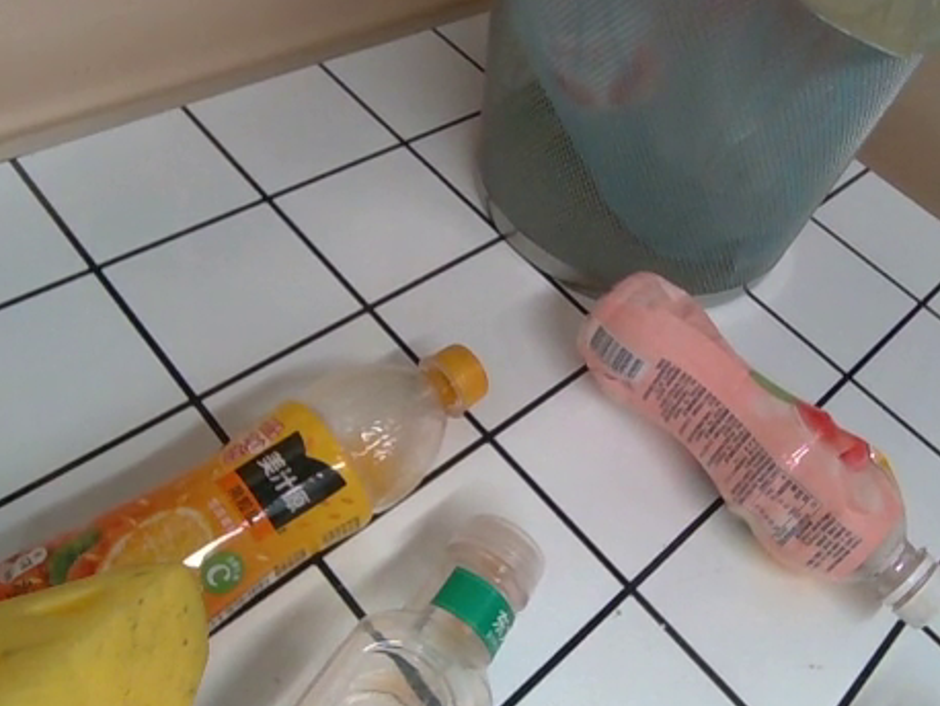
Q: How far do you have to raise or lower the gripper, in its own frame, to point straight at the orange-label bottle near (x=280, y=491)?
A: Move 125 millimetres down.
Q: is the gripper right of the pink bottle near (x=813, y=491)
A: No
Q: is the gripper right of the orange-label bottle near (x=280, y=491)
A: Yes
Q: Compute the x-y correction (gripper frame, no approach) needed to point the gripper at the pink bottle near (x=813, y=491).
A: Shift 106 millimetres right and 157 millimetres down.
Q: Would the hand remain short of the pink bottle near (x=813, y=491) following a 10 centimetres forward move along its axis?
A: Yes
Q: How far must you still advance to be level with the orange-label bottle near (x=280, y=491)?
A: Close to 175 millimetres.
